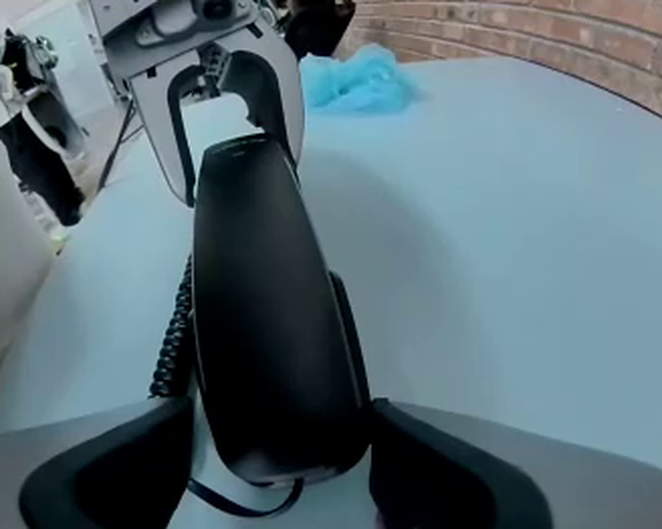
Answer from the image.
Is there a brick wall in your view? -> Yes, there is a brick wall in the background.
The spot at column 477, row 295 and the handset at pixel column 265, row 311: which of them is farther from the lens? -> the spot at column 477, row 295
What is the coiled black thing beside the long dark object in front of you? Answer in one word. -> Cord
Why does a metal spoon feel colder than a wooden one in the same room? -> Metal conducts heat away from your hand faster than wood does, so it feels colder even at the same temperature.
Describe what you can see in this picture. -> A black telephone handset with a coiled cord is between your gripper's fingers above a pale blue surface, with another gripper just beyond it, a crumpled light blue item behind and a brick wall in the background.
